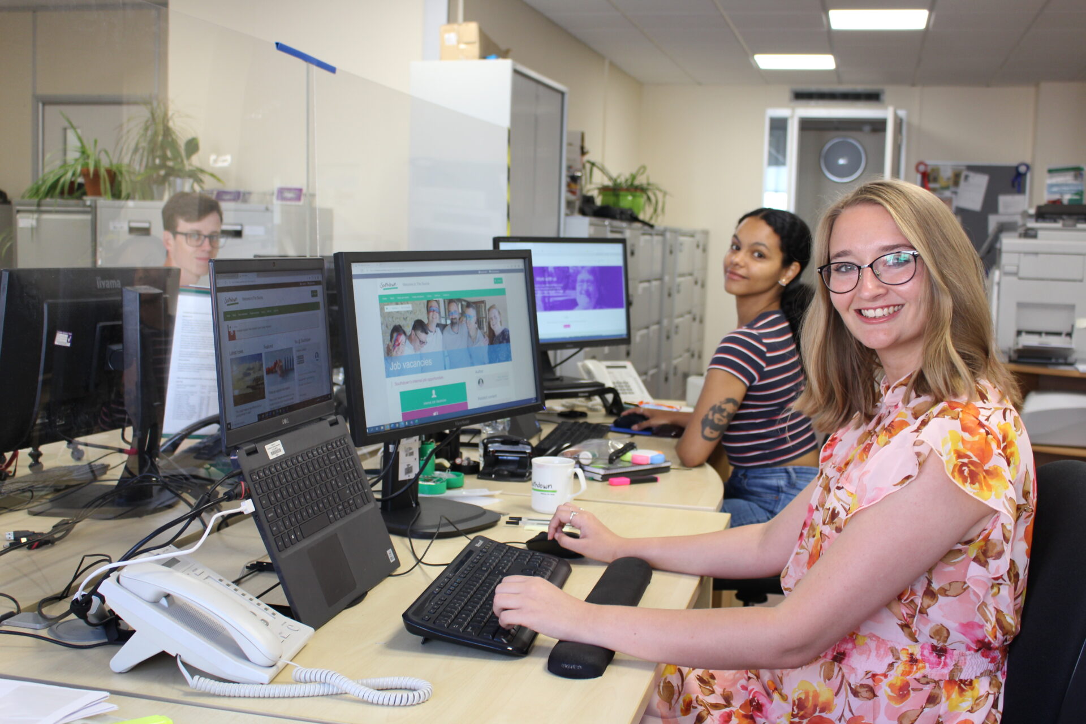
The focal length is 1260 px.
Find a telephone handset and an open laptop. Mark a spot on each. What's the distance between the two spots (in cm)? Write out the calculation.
Telephone handset: pixel (201, 622), depth ≈ 120.5 cm
Open laptop: pixel (296, 434), depth ≈ 137.9 cm
Offset in the image plane ≈ 17.9 cm
Depth offset = 137.9 - 120.5 = 17.4 cm
Distance = sqrt(offset in the image plane^2 + depth offset^2) = sqrt(17.9^2 + 17.4^2) = 25.0 cm
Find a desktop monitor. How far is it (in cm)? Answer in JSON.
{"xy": [435, 357], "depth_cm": 162.4}
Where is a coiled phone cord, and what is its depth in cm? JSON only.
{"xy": [323, 687], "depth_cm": 118.2}
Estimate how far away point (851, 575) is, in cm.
121.4
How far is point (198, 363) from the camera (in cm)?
179.7
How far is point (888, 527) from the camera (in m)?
1.206
